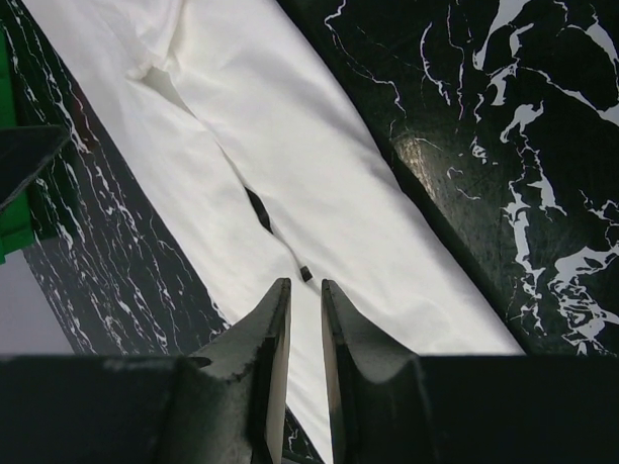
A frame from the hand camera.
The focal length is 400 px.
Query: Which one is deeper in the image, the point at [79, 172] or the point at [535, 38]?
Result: the point at [79, 172]
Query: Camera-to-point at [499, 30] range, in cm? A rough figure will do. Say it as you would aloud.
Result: eighteen centimetres
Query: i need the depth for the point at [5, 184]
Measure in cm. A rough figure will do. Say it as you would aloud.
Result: twenty-nine centimetres
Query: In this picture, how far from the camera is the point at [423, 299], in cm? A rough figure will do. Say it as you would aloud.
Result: twenty-five centimetres
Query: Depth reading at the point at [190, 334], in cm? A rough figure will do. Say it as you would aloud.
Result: forty-six centimetres
